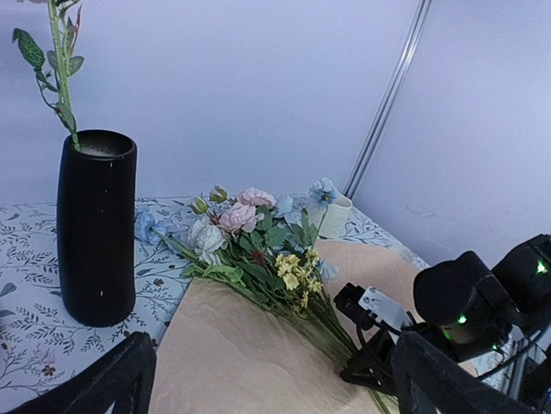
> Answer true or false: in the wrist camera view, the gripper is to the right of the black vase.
True
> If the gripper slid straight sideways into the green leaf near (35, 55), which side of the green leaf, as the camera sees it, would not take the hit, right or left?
Left
